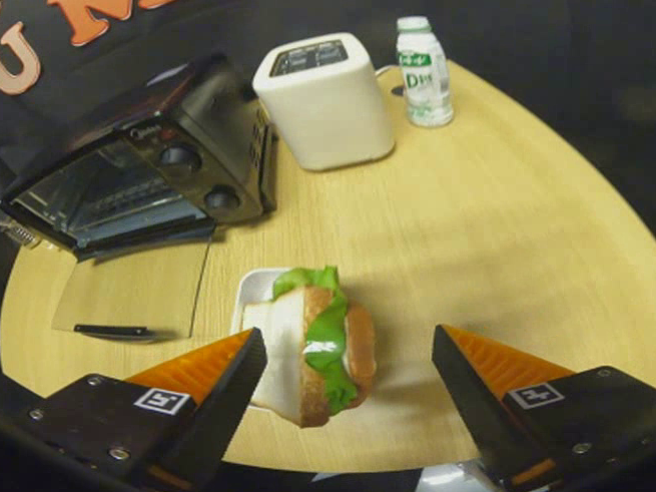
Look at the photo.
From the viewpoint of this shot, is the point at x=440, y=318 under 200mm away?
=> No.
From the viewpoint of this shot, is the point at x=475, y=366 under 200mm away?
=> Yes.
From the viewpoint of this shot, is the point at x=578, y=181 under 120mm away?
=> No.
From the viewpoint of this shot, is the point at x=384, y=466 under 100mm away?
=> No.
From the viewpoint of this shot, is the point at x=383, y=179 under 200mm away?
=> No.
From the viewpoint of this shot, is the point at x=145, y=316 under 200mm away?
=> No.
